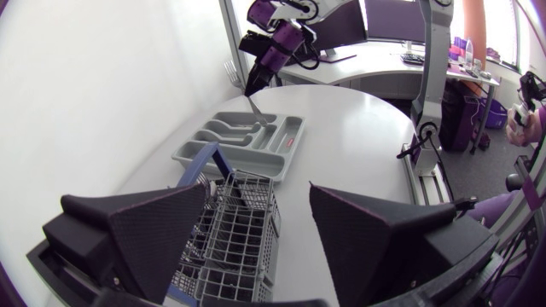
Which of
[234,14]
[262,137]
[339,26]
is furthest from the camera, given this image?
[339,26]

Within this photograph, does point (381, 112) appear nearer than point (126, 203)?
No

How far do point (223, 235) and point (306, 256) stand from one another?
158 mm

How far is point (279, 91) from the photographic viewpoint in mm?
955

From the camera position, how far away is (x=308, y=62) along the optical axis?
135.0 cm

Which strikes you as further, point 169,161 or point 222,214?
point 169,161

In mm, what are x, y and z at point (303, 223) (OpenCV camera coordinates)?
(76, 169, 355)

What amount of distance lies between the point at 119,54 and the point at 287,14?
649mm

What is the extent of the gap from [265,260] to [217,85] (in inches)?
42.79

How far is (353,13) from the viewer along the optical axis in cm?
118.5

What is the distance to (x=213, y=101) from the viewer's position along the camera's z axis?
3.720 feet

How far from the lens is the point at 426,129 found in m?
0.292

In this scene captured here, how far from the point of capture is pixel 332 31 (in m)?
1.164

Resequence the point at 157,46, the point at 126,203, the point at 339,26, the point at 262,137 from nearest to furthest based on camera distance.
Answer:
the point at 126,203 → the point at 262,137 → the point at 157,46 → the point at 339,26

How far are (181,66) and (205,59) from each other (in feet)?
0.674

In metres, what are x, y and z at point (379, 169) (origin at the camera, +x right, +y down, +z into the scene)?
(0.284, 0.075, 0.417)

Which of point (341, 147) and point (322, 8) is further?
point (341, 147)

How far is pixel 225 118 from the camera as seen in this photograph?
29.41 inches

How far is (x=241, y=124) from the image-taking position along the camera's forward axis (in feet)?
2.401

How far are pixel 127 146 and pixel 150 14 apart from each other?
1.934 feet

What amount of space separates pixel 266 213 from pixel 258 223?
22 mm

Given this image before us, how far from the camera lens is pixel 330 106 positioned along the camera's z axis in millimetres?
726

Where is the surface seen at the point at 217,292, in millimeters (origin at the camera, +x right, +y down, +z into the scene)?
(-61, 194, 183)
